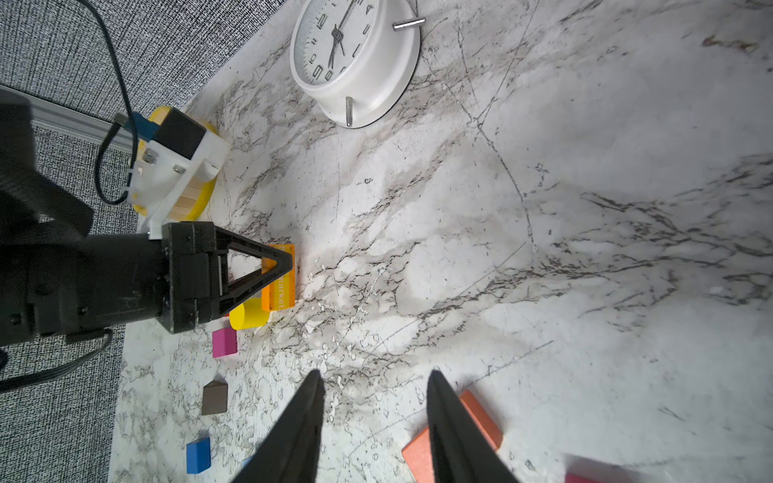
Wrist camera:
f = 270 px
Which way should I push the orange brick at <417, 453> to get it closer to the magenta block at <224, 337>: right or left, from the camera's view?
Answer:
left
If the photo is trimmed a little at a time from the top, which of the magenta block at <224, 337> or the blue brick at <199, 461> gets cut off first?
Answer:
the magenta block
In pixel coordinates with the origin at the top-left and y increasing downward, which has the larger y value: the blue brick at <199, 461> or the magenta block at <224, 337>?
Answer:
the blue brick
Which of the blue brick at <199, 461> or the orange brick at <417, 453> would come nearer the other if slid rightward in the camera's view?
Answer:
the blue brick
